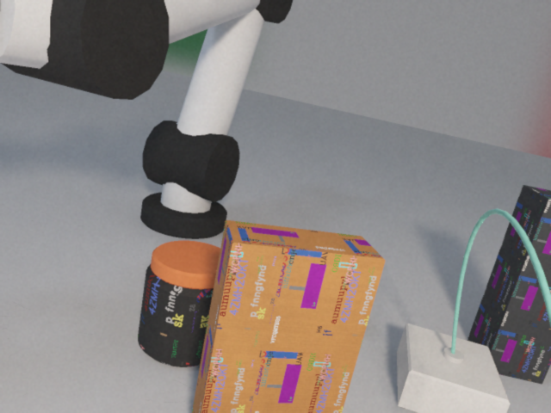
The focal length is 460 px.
**Question:** In this picture, how far from the camera is the box @ [519, 295]?
**Answer:** About 19.8 inches.

**Question:** am i right that the jar @ [177, 302] is further from camera than pixel [240, 77]
Answer yes or no.
**Answer:** No.

**Question:** I'd like the distance from the camera to pixel [156, 130].
**Answer:** About 29.0 inches.

**Question:** From the camera's viewpoint, is pixel [139, 269] closer in than pixel [387, 194]? Answer yes or no.
**Answer:** Yes.

**Question:** Please determine how far apart the box @ [519, 295] and the jar @ [177, 302] are.
**Answer:** About 14.3 inches.

